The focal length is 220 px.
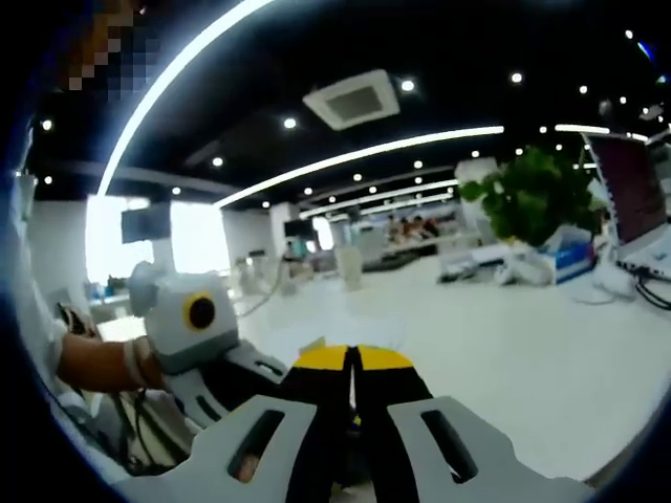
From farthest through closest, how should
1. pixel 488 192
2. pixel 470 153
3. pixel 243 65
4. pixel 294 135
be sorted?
pixel 470 153, pixel 294 135, pixel 243 65, pixel 488 192

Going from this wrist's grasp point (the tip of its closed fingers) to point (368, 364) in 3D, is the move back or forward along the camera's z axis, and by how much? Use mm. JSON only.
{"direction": "back", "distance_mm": 43}

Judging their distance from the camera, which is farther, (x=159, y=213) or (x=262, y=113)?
(x=159, y=213)

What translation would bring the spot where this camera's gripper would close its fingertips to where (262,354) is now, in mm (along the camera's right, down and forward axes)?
(-82, 36, 31)

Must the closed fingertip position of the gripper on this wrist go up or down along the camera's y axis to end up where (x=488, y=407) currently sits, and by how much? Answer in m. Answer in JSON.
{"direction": "down", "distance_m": 0.066}

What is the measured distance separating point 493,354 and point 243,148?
4199 millimetres

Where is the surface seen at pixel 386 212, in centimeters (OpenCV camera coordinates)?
(97.2, -81.3, 556.3)

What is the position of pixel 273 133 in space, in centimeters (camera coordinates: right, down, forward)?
(-122.2, -181.1, 318.6)

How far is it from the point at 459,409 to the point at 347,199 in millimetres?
5827

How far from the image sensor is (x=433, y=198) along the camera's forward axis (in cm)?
533.7

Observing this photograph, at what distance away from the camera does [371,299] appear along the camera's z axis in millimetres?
520

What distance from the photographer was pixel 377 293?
1.848 ft

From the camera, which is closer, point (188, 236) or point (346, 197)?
point (188, 236)

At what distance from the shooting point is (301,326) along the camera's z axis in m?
0.397

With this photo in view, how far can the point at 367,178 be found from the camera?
5583mm

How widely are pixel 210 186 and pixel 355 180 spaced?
361.7 cm

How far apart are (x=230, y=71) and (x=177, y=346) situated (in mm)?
2746

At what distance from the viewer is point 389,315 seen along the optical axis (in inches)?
14.90

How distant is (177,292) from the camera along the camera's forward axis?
11.3cm

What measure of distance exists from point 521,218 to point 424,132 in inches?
163.65

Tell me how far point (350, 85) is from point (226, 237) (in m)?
4.639

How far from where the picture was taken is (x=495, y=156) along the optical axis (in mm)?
4696

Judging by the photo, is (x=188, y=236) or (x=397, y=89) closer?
(x=397, y=89)

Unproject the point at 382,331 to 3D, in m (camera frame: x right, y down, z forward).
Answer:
(0.052, 0.132, 0.317)

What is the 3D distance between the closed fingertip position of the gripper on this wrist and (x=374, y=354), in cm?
3.4

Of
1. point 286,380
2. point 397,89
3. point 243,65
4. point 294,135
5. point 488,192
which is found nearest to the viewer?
point 286,380

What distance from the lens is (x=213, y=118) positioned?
2350 millimetres
